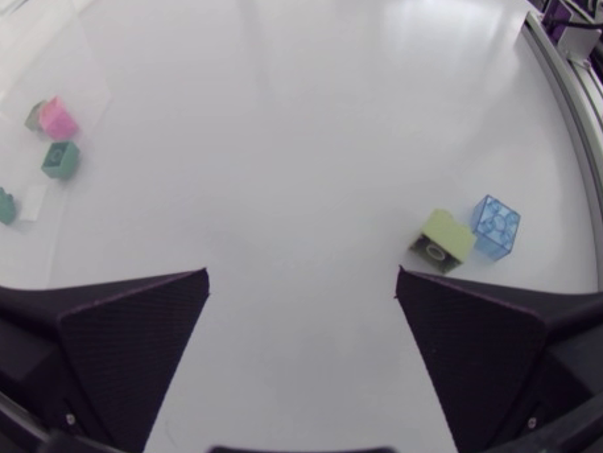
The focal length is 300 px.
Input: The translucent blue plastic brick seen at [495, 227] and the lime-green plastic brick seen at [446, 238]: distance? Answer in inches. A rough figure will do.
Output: 2 inches
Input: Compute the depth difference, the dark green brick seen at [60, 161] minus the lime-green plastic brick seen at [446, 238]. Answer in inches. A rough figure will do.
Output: 2 inches
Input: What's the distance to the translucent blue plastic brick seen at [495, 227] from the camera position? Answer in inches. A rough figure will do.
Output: 7 inches
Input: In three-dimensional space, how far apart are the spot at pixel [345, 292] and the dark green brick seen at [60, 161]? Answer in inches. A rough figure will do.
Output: 11 inches
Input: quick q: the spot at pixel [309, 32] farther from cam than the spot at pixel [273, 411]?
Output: yes
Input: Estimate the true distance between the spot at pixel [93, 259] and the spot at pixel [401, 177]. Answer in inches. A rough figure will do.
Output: 10 inches
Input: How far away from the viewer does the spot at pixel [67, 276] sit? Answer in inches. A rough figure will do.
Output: 7 inches
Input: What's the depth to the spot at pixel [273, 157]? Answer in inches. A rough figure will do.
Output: 9 inches
